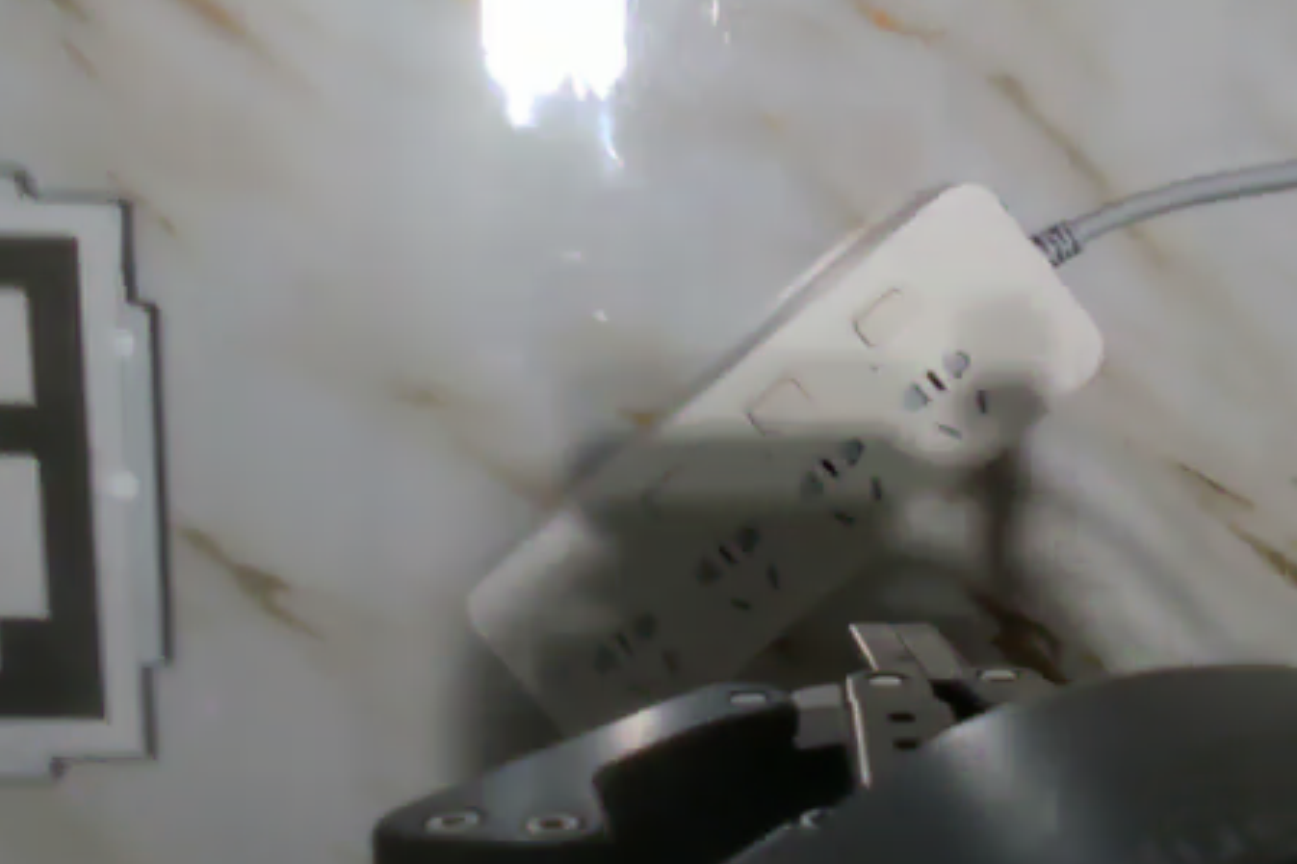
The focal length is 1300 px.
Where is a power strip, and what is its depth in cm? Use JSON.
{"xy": [709, 536], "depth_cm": 40.6}
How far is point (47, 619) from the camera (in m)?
0.419
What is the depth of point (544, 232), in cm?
41.7
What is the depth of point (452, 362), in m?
0.421
